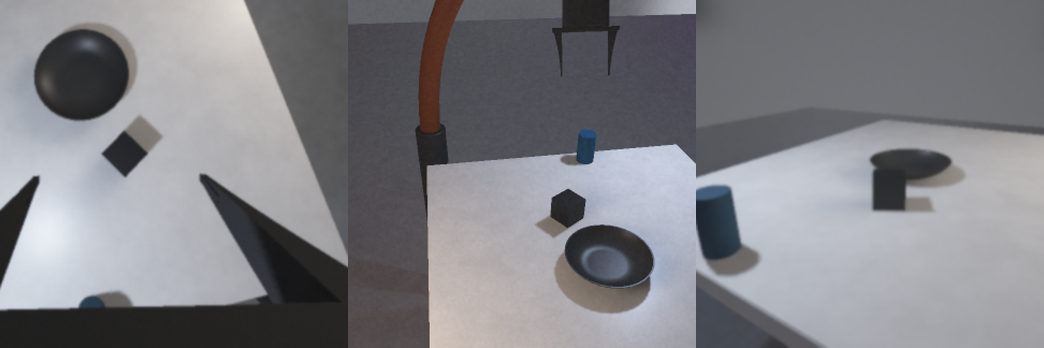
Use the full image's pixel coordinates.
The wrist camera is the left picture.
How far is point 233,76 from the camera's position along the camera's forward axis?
1.627ft

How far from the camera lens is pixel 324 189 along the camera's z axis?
4.337 ft

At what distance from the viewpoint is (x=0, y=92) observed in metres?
0.400

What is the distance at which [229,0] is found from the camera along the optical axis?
1.592 ft

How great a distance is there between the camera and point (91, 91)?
0.435m
